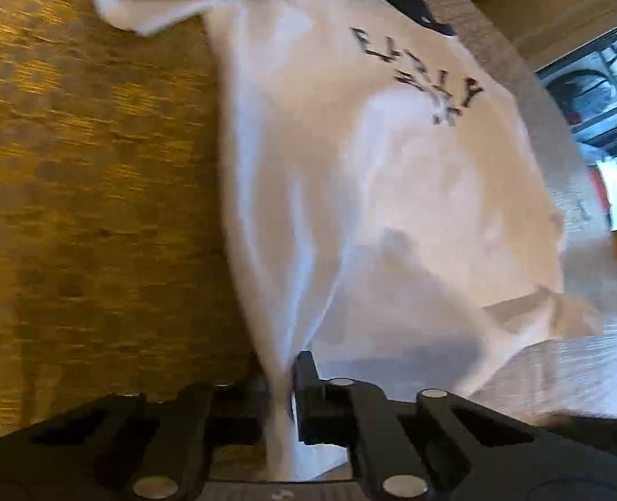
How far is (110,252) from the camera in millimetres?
134

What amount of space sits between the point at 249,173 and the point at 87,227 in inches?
2.69

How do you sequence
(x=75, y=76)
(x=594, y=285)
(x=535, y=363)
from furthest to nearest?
(x=594, y=285) > (x=535, y=363) > (x=75, y=76)

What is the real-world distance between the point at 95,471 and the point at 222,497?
21mm

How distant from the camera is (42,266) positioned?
116 millimetres

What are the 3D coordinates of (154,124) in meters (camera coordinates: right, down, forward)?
(-0.062, -0.052, 0.159)

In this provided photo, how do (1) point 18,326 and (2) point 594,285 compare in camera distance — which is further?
(2) point 594,285

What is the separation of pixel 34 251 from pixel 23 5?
4.45 inches

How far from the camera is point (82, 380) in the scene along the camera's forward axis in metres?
0.115

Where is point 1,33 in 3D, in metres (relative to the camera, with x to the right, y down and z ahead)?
(-0.122, -0.089, 0.119)

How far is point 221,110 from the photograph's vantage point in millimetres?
180

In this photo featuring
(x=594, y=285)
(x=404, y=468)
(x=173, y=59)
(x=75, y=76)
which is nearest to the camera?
(x=404, y=468)

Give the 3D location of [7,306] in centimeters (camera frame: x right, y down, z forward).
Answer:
(-9.3, 1.7, 10.5)

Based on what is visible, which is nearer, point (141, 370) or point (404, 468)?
point (404, 468)

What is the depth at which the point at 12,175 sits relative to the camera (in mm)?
116

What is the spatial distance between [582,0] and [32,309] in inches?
76.98

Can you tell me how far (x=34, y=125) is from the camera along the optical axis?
0.124m

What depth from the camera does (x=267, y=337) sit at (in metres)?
0.144

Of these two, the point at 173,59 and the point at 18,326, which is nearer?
the point at 18,326

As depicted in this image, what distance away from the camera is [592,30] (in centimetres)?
124.1

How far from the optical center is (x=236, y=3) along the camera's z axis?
0.204 metres

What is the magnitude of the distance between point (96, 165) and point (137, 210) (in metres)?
0.023

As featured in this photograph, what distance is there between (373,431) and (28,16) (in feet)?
0.639
